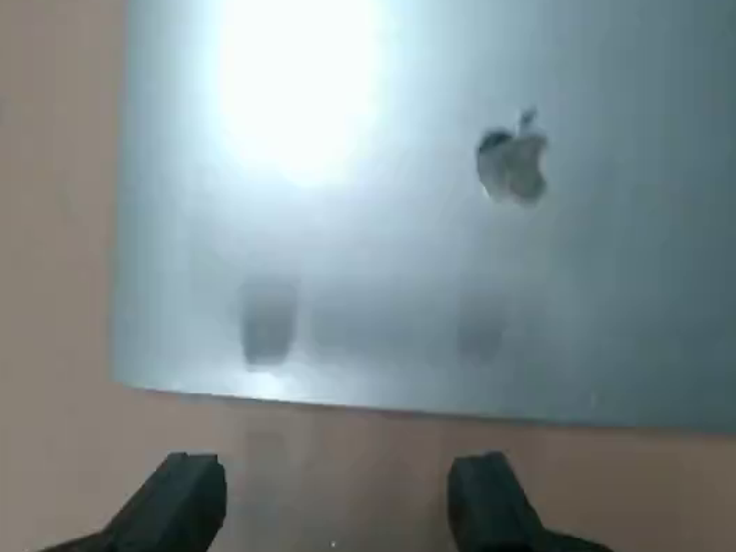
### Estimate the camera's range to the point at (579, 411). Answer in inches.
That's 9.1 inches.

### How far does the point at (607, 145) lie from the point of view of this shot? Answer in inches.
Depth: 8.7 inches.

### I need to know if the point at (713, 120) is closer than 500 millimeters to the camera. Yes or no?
Yes.

